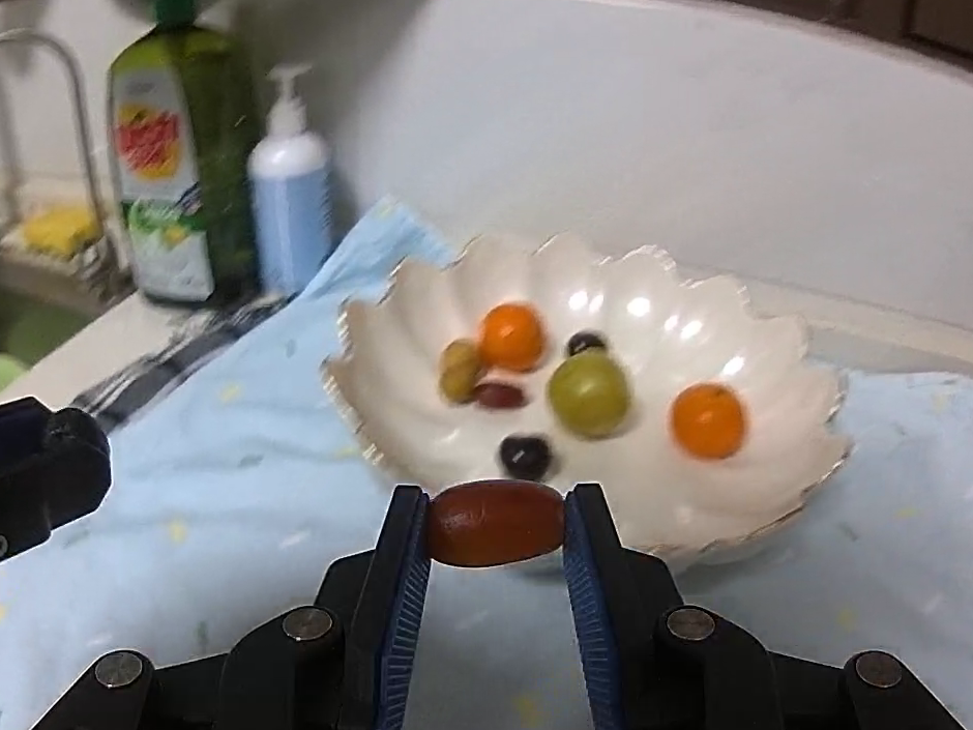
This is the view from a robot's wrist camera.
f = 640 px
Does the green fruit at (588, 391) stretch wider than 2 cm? yes
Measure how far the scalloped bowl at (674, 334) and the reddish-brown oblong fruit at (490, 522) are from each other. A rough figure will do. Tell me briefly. 34 cm
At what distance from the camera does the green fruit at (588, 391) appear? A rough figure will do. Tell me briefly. Roughly 35 cm.
